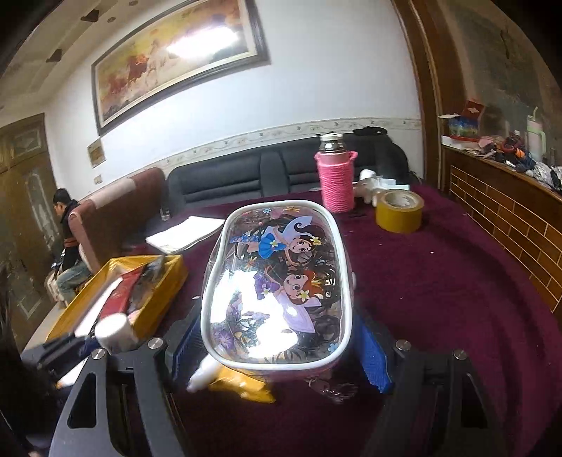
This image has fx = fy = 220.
Give the pixel coordinates of a tape roll. (Use skip if it's out of view.)
(399,211)
Farther one, the surface at (230,379) or the pink-sleeved flask? (Use skip if it's out of view.)
the pink-sleeved flask
Report the depth value at the surface at (277,151). Answer in millimetres.
1423 mm
Give a pixel on a bottle, and its distance along the optical axis in millimetres. (Use skip if it's out of view.)
(114,332), 115 mm
